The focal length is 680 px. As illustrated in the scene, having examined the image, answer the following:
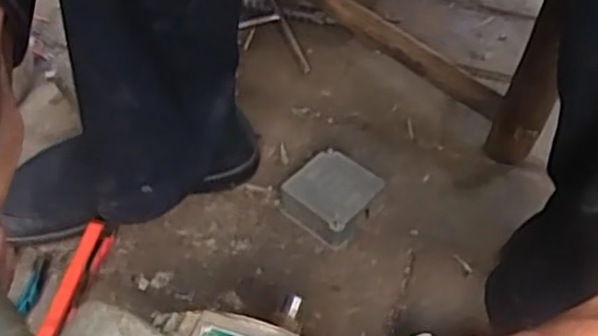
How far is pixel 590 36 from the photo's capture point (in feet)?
1.054

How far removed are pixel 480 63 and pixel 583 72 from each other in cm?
49.3

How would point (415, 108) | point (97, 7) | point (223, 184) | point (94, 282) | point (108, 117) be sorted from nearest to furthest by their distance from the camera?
point (97, 7) < point (108, 117) < point (94, 282) < point (223, 184) < point (415, 108)

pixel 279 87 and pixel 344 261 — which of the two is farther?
pixel 279 87

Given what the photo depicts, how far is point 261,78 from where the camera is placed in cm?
77.7

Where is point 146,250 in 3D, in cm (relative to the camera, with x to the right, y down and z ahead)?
(-14.0, 7.6, 62.6)

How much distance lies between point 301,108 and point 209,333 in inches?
15.33

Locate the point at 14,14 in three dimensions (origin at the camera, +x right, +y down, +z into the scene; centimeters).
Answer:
(-15.5, -8.4, 37.0)

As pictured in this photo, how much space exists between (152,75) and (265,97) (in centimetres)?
29.3

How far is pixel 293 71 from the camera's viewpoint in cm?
79.4

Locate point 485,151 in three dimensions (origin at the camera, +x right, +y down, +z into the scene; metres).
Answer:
(0.193, -0.017, 0.714)

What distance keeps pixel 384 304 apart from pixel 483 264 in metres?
0.106

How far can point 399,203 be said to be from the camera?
2.193 feet

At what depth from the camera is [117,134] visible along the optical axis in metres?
0.460

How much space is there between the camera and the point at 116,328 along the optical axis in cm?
37.1

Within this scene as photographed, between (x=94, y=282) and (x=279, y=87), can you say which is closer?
(x=94, y=282)

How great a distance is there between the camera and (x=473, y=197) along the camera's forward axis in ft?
2.229

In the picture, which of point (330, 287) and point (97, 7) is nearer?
point (97, 7)

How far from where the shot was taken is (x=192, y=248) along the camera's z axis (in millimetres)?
629

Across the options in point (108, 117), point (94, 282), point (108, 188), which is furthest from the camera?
point (94, 282)

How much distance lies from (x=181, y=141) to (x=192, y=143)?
17 mm

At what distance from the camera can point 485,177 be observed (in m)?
0.694

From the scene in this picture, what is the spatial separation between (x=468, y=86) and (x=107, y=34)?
0.429 metres
